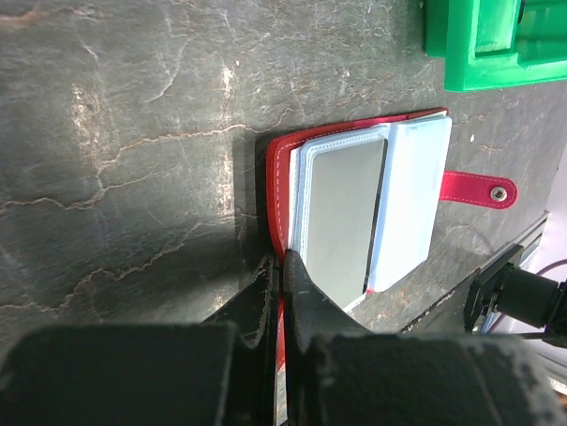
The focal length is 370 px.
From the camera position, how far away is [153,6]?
9.3 centimetres

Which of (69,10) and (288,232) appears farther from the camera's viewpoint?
(288,232)

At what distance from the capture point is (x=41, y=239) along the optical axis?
3.55 inches

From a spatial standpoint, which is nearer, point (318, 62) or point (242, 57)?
point (242, 57)

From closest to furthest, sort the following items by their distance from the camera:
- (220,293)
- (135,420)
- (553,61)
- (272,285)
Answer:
1. (135,420)
2. (272,285)
3. (220,293)
4. (553,61)

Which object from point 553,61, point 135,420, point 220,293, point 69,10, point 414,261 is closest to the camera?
point 135,420

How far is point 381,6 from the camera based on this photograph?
0.16 m

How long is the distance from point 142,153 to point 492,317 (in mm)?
522

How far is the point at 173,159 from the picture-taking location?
109mm

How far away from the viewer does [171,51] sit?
3.92 inches

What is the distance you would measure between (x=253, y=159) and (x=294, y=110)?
0.085 ft

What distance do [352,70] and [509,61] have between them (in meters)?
0.07

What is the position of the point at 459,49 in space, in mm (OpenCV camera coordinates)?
(77, -71, 158)

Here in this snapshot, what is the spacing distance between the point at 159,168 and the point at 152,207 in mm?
12

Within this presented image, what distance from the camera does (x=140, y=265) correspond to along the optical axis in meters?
0.11

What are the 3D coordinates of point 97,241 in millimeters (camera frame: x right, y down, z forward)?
(-51, 8, 100)

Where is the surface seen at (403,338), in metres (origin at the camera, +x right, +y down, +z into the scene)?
(0.011, 0.011, 0.033)

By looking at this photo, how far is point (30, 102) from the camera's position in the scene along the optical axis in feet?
0.27

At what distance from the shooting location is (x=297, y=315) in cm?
8.4

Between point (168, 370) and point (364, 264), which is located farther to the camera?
point (364, 264)

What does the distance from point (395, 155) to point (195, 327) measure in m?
0.16

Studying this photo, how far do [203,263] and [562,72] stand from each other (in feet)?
0.58

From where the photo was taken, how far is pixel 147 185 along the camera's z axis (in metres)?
0.11
